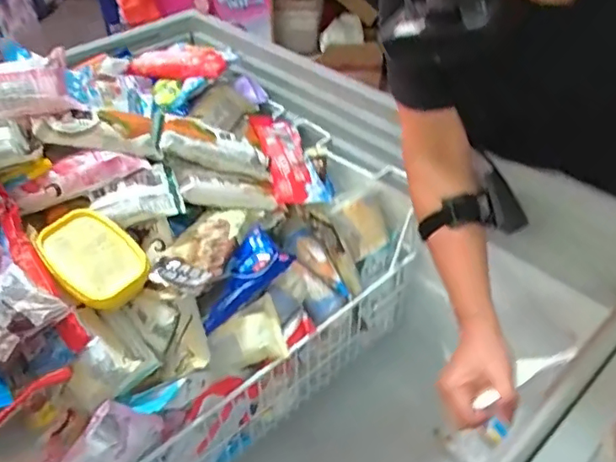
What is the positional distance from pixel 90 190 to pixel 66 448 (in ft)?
0.92

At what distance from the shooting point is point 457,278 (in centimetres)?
61.0

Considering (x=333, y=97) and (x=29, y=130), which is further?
(x=333, y=97)

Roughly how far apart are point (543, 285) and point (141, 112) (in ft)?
1.82

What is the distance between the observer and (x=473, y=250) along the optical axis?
607mm

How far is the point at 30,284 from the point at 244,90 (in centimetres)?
48.9

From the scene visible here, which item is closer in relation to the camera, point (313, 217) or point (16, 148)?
point (16, 148)

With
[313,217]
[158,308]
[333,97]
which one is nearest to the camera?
[158,308]

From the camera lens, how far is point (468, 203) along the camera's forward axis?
2.023ft

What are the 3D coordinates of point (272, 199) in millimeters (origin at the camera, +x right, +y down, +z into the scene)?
(-46, -41, 743)

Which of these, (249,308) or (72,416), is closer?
(72,416)

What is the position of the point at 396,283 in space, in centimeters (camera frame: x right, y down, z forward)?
(12.7, 7.5, 80.9)

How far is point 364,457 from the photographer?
954 millimetres

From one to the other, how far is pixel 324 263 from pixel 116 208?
27.6 centimetres

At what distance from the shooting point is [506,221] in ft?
2.02

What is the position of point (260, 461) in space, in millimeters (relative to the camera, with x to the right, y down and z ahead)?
(-78, 383, 942)

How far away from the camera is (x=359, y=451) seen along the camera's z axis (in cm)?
95.3

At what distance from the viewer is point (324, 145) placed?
81.6cm

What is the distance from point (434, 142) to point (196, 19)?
1.788ft

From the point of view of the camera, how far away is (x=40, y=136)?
2.200 ft

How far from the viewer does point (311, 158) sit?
808 millimetres

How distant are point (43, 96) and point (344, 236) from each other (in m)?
0.41

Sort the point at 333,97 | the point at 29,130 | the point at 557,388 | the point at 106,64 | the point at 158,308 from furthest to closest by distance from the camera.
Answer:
the point at 333,97 > the point at 106,64 > the point at 29,130 > the point at 158,308 > the point at 557,388
